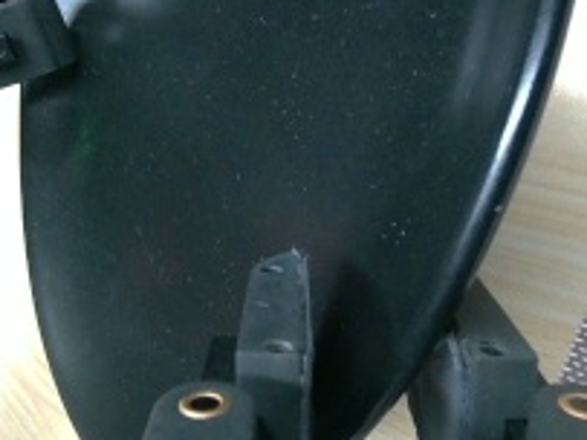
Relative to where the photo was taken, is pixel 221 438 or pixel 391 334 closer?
pixel 221 438

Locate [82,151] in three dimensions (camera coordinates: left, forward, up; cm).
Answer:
(7.3, 22.1, 2.3)

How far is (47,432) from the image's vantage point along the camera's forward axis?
0.289 m

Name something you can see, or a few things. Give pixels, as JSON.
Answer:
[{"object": "pan", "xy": [270, 102]}]

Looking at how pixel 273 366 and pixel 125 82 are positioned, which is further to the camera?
pixel 125 82

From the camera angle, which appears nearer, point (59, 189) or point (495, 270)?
point (495, 270)

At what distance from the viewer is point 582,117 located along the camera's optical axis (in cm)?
17.3

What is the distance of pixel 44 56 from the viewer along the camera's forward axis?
0.672 ft

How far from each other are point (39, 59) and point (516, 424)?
186 millimetres

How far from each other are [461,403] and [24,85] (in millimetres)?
223

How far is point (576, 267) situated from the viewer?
0.523 ft

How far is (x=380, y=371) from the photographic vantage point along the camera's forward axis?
0.287 feet

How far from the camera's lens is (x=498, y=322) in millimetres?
82

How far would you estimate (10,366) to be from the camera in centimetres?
33.3

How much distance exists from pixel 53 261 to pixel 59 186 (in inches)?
1.08

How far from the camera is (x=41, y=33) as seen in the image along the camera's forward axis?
20.3cm

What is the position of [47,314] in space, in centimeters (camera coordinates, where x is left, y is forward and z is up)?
(8.9, 22.7, -3.4)

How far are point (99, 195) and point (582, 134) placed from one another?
15.0 cm
